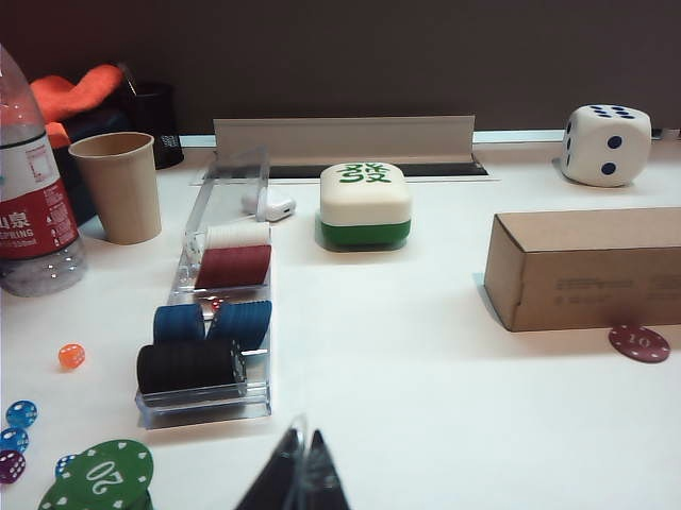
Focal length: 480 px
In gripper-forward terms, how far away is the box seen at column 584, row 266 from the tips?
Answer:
22.4 cm from the fingertips.
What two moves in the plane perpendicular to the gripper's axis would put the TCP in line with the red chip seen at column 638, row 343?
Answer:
Shift 21.0 cm right and 13.9 cm down.
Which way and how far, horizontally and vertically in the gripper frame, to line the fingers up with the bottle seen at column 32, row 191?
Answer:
You'd move 23.2 cm left and 5.5 cm down.
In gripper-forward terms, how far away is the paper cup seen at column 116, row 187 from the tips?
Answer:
35.1 cm from the fingertips.
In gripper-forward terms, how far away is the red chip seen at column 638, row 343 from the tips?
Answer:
20.5 cm from the fingertips.
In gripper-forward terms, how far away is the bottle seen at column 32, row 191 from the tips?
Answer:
27.5 cm from the fingertips.
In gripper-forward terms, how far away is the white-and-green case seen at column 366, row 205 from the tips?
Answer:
33.7 cm from the fingertips.
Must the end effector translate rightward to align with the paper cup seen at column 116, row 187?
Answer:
nope
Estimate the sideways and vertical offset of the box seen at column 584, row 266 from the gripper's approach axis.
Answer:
Move 16.8 cm right and 8.7 cm down.
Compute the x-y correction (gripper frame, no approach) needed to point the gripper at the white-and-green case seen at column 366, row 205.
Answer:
Shift 2.1 cm right and 9.1 cm down.
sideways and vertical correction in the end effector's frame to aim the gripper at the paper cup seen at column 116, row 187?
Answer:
Shift 20.7 cm left and 8.0 cm down.
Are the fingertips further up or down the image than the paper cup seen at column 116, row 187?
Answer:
The fingertips are further down in the image.
